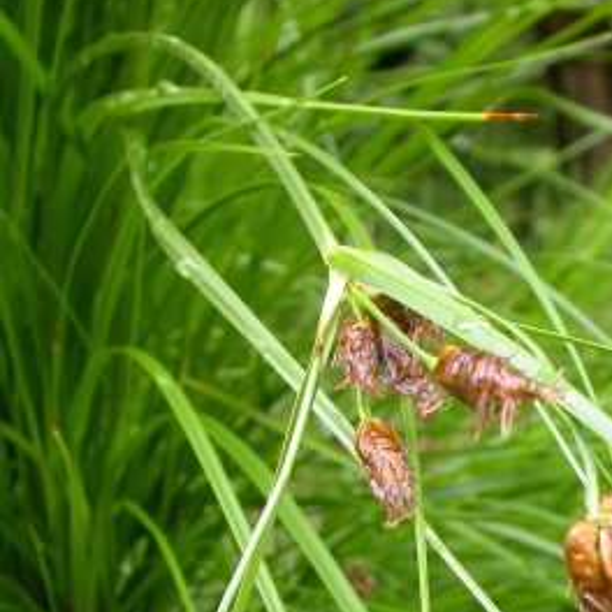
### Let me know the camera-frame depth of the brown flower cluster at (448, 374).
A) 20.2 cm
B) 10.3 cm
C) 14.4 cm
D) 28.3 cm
D

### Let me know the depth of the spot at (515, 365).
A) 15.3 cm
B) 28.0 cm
B

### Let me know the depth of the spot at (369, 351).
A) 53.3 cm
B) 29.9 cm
B

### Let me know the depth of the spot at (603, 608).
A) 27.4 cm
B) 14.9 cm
A

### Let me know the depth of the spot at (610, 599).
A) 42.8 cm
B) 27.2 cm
B

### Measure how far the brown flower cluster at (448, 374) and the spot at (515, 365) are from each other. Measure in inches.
0.3 in

